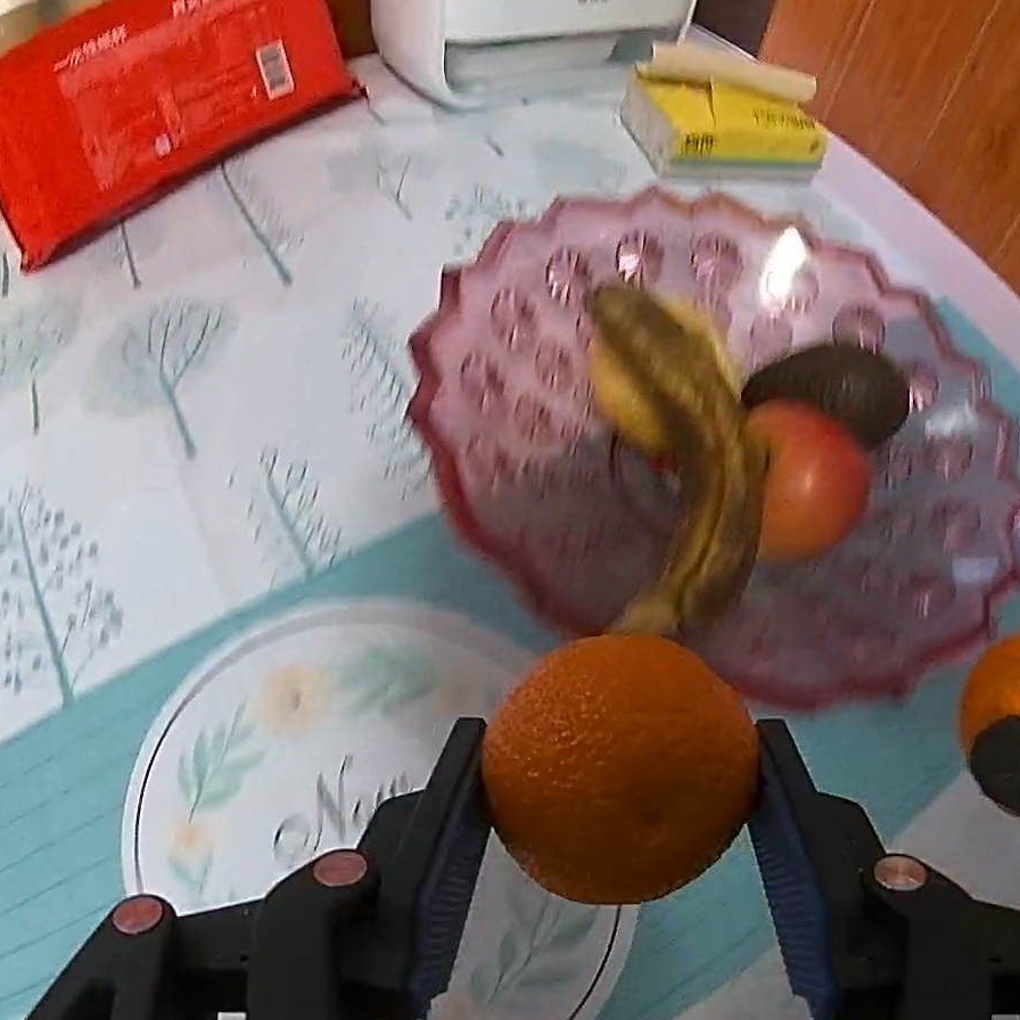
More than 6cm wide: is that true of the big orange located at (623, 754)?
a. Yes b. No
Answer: b
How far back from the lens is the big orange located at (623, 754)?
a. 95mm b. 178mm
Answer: a
